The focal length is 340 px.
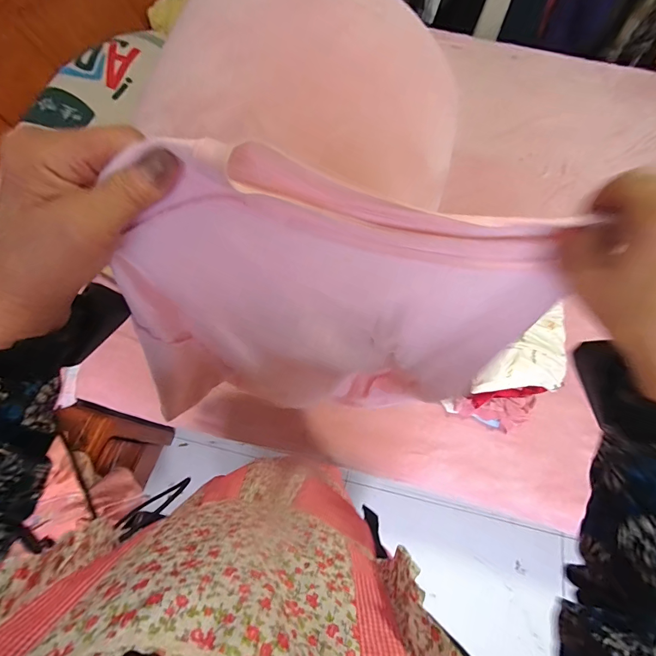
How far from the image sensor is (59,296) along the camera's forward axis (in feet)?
0.642

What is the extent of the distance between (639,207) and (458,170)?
98.1cm

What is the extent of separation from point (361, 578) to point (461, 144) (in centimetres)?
133.0

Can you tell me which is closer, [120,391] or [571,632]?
[571,632]

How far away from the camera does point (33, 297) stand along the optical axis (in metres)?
0.186

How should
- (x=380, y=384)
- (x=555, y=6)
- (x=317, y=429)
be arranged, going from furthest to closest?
(x=555, y=6) > (x=317, y=429) > (x=380, y=384)

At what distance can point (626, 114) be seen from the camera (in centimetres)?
134.0

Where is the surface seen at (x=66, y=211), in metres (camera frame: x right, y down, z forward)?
(-0.126, -0.056, 0.165)

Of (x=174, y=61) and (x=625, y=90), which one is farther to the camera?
(x=625, y=90)

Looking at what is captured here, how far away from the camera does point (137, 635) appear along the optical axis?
0.156 m

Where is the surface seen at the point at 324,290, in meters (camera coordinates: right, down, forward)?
(-0.003, -0.030, 0.273)

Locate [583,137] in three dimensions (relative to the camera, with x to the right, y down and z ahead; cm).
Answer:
(95.8, -71.4, 129.1)

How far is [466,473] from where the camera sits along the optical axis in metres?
0.831

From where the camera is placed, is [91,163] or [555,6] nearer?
[91,163]

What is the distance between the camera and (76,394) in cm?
84.6

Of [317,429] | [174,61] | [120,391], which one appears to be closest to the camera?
[174,61]

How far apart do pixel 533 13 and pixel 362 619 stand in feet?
8.050

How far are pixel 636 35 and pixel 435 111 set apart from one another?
1.769 metres

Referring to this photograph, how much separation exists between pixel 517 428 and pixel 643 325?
731 mm

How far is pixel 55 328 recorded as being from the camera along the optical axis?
0.224 meters

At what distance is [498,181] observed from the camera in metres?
1.078

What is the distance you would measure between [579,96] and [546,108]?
7.23 inches

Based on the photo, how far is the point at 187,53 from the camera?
0.608m
